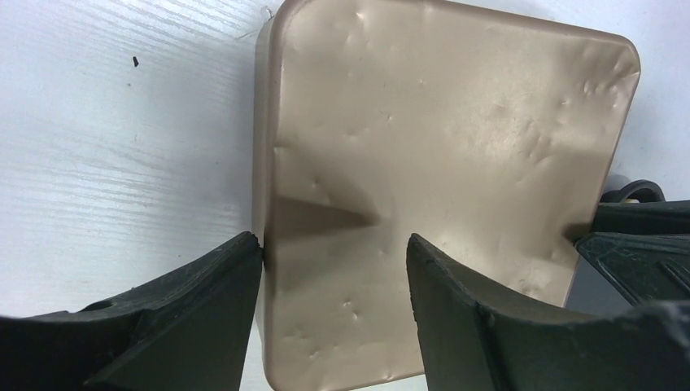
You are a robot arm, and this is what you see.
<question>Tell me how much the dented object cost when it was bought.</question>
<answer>Can't tell from the photo.</answer>
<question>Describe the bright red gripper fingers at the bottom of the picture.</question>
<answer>The gripper fingers at the bottom are black, not red.</answer>
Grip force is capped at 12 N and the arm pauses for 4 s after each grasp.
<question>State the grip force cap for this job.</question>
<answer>The grip force cap is 12 N.</answer>
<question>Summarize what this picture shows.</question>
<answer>A gold-brown, rounded-corner metal object with a dented surface lies on a pale surface, with black gripper fingers reaching in from the bottom and another dark gripper-like part at the right.</answer>
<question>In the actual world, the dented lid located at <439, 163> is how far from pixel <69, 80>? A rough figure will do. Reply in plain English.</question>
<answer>The distance is about 166 millimetres.</answer>
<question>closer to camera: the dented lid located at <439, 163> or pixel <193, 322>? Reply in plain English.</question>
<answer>It's pixel <193, 322>.</answer>
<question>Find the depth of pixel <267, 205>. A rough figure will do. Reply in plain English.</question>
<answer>It's about 141 millimetres away.</answer>
